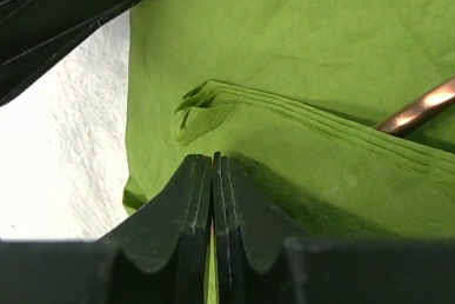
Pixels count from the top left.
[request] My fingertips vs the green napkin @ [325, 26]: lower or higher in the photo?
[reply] lower
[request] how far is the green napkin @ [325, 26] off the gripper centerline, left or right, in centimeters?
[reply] right: 3.2 cm
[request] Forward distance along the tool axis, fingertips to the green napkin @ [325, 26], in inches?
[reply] ~0.4 in
